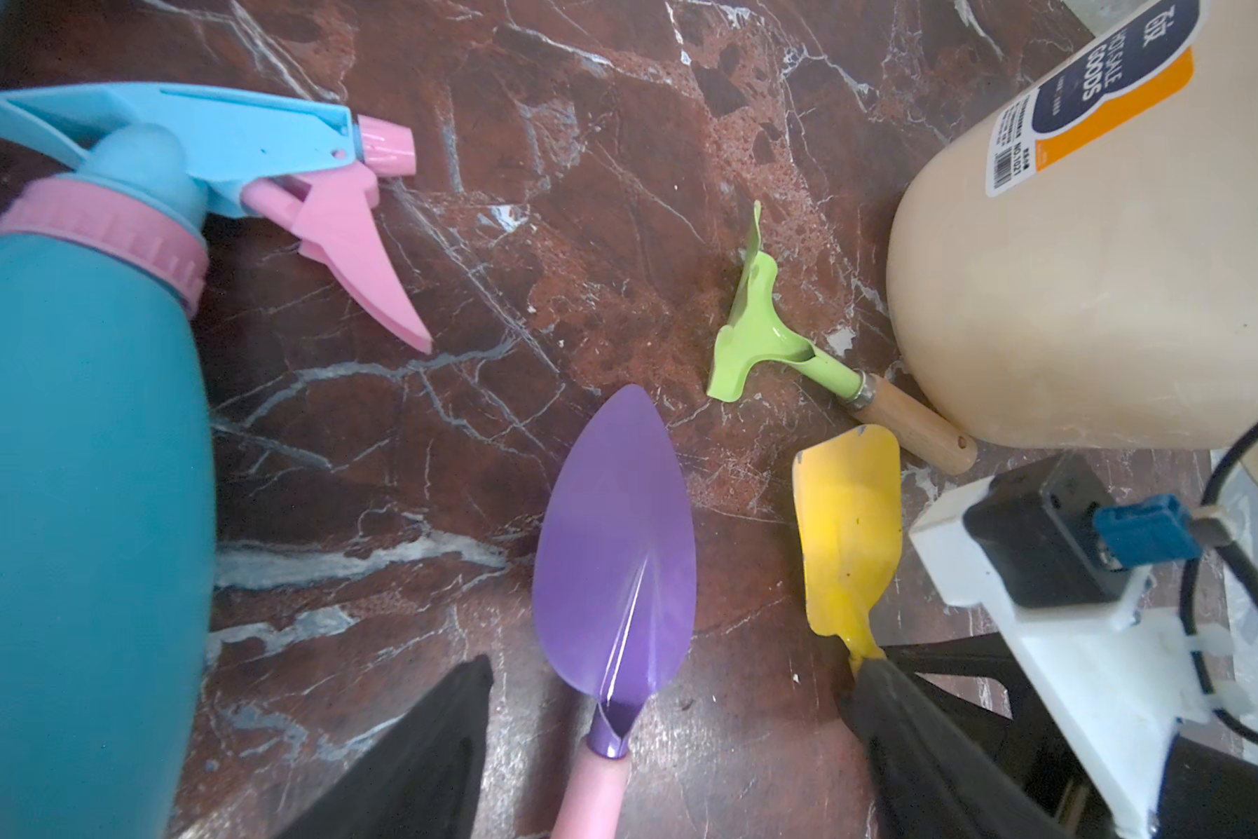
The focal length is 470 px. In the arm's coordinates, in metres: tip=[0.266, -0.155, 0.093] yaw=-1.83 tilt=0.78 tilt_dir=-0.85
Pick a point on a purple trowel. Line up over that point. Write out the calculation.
Purple trowel: at (614, 538)
Spot straight below the gripper: (582, 622)
Error right in the image ≈ 0.012 m
Error up in the image ≈ 0.022 m
Image right, in the arm's axes = (cos(yaw), sin(yaw)) = (cos(-1.83), sin(-1.83)) = (-0.256, -0.967)
Image up, in the arm's axes = (-sin(yaw), cos(yaw)) = (0.967, -0.256)
Move = error right × image right + error up × image up = 0.012 × (-0.256, -0.967) + 0.022 × (0.967, -0.256) = (0.018, -0.017) m
New position = tip + move = (0.266, -0.155) + (0.018, -0.017) = (0.284, -0.172) m
Length of the move = √(0.018² + (-0.017)²) = 0.025 m
Already lined up (within 0.02 m)? 0.025 ≥ 0.02, so no
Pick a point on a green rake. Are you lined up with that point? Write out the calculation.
Green rake: at (765, 334)
Spot straight below the gripper: (582, 622)
Error right in the image ≈ 0.089 m
Error up in the image ≈ 0.102 m
Image right, in the arm's axes = (cos(yaw), sin(yaw)) = (cos(-1.83), sin(-1.83)) = (-0.256, -0.967)
Image up, in the arm's axes = (-sin(yaw), cos(yaw)) = (0.967, -0.256)
Move = error right × image right + error up × image up = 0.089 × (-0.256, -0.967) + 0.102 × (0.967, -0.256) = (0.076, -0.112) m
New position = tip + move = (0.266, -0.155) + (0.076, -0.112) = (0.342, -0.267) m
Length of the move = √(0.076² + (-0.112)²) = 0.135 m
Lined up (within 0.02 m)? 0.135 ≥ 0.02, so no
